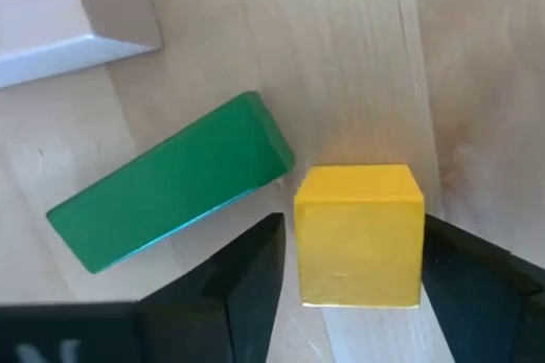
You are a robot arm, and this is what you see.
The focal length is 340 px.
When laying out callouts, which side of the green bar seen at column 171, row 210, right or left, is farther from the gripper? Left
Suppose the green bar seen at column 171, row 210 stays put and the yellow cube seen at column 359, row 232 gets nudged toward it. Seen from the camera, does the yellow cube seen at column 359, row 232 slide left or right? Left
